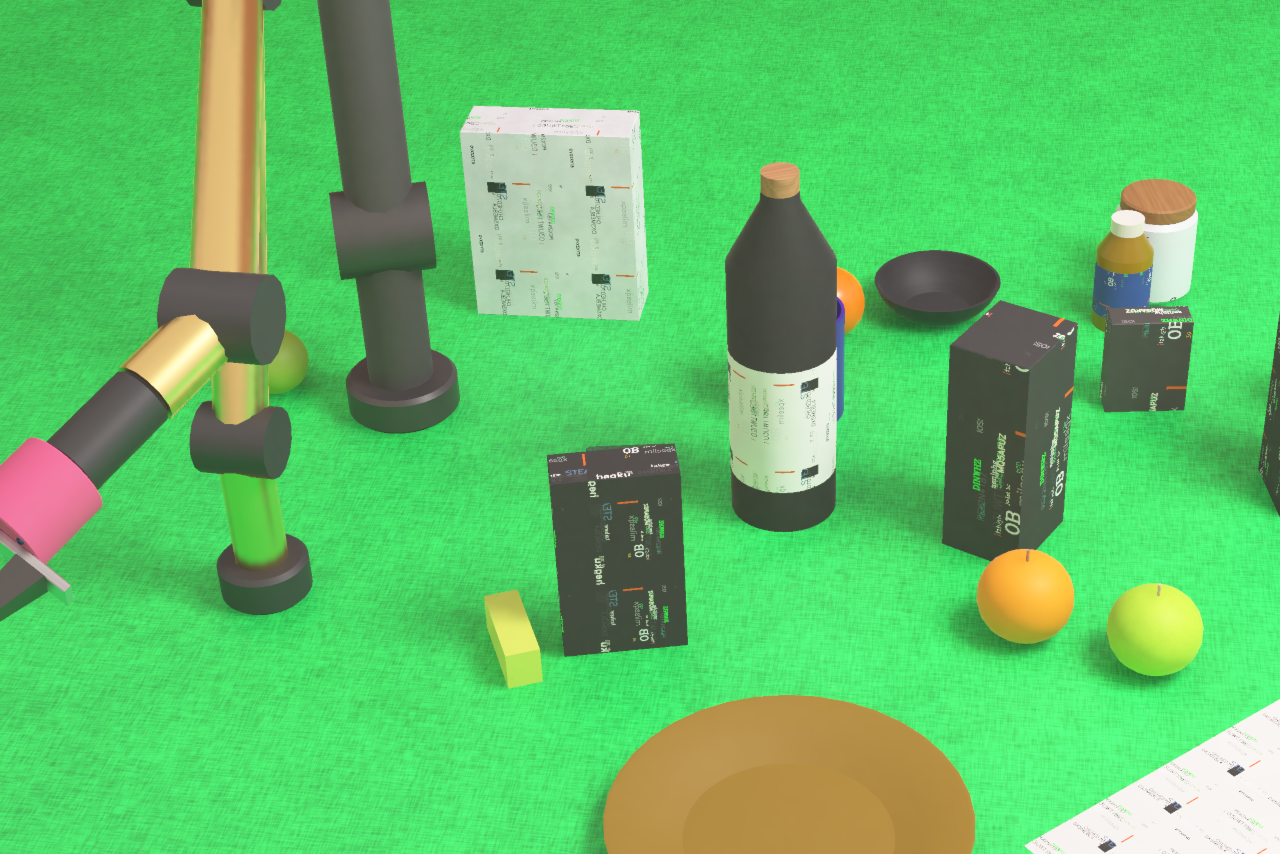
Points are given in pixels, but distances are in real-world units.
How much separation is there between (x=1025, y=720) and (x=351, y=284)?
0.898 metres

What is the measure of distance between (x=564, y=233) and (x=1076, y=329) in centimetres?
56.1

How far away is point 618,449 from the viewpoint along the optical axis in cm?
160.6

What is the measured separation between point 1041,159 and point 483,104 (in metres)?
0.649

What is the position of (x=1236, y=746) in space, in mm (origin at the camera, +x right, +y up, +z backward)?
(428, -229, -1544)

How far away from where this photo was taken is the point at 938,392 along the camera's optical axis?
1952 mm

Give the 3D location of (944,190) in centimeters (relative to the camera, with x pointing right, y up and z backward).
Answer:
(32.2, 25.0, -227.9)

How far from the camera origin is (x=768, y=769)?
1541 mm

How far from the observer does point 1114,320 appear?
1.866m

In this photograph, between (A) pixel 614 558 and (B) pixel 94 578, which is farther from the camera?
(B) pixel 94 578

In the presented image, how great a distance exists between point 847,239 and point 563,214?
0.331 m

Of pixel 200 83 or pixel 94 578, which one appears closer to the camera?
pixel 200 83

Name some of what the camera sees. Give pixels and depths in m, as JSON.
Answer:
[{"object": "bowl", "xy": [937, 286], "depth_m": 2.096}, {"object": "jar", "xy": [1166, 233], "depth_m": 2.014}]

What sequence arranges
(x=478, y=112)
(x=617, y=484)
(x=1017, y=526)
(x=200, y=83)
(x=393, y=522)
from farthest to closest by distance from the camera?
(x=478, y=112)
(x=393, y=522)
(x=1017, y=526)
(x=617, y=484)
(x=200, y=83)

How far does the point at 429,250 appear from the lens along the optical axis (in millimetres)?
1851

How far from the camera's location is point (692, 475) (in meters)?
1.860

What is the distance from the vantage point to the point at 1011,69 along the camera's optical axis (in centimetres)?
252.5

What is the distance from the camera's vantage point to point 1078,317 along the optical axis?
2.050 meters
